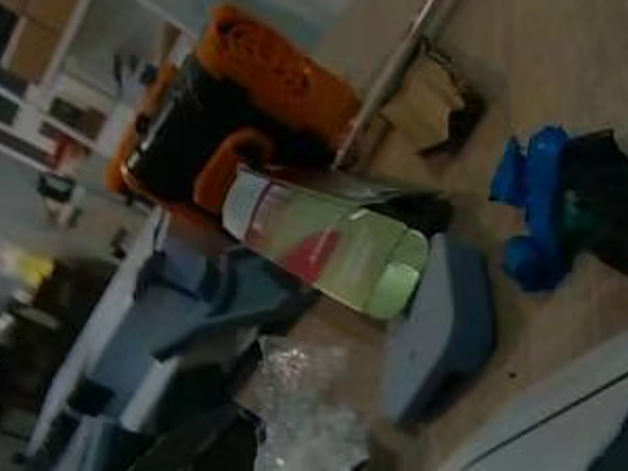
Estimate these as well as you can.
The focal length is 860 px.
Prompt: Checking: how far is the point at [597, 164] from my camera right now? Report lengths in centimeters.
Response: I'd say 18.4 cm.

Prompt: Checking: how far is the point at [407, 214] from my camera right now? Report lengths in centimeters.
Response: I'd say 26.4 cm.

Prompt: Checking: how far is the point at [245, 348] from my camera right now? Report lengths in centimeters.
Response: I'd say 37.7 cm.

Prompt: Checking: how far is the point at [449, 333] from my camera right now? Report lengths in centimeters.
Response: I'd say 20.9 cm.

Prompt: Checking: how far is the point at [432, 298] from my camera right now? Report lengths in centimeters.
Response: I'd say 22.7 cm.

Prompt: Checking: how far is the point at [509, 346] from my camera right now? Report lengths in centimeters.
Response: I'd say 20.2 cm.

